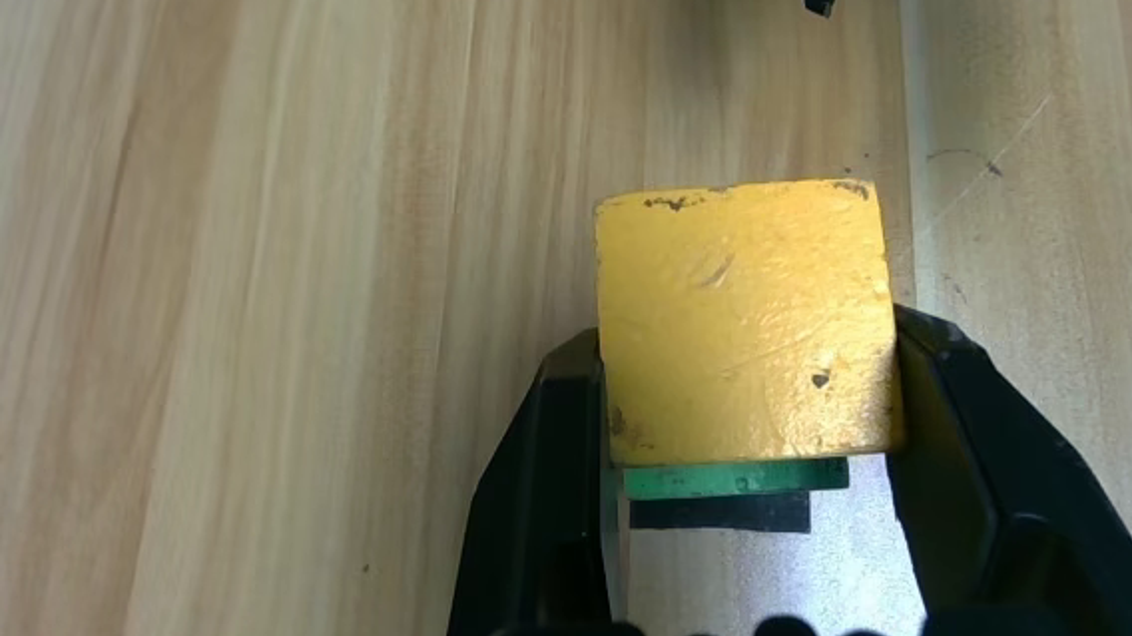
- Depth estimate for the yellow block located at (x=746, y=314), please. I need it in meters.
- 0.110 meters
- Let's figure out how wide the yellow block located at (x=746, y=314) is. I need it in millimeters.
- 41 millimeters
